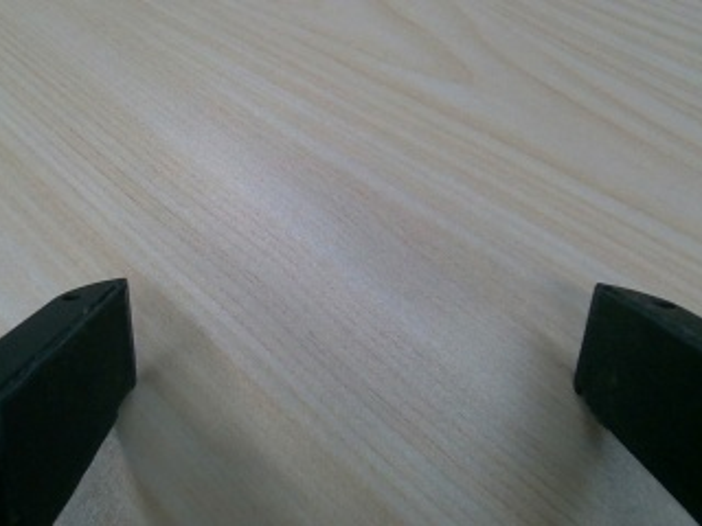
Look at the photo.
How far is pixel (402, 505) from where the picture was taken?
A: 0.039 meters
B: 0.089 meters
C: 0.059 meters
B
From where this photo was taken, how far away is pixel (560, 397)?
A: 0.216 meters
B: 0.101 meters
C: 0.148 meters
B
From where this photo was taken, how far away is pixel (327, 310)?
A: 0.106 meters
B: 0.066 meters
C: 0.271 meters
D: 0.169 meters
A
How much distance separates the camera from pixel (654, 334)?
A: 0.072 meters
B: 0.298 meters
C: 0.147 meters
A
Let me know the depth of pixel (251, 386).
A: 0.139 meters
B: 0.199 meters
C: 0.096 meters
C
